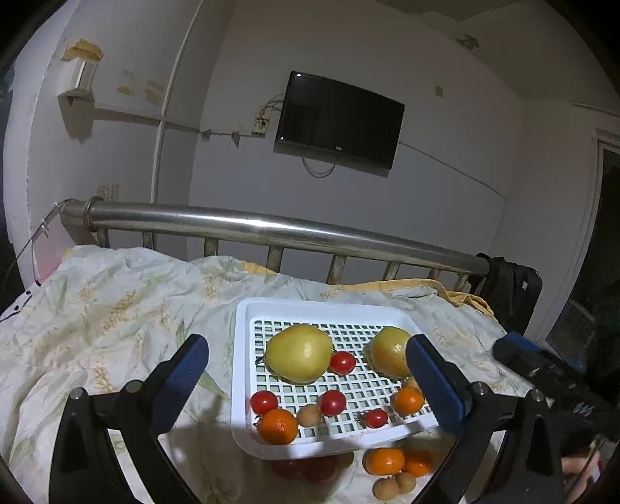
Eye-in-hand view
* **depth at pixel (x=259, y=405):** 211 mm
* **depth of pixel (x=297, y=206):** 1495 mm
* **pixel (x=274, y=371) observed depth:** 281 mm
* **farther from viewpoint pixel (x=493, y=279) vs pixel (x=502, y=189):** pixel (x=502, y=189)
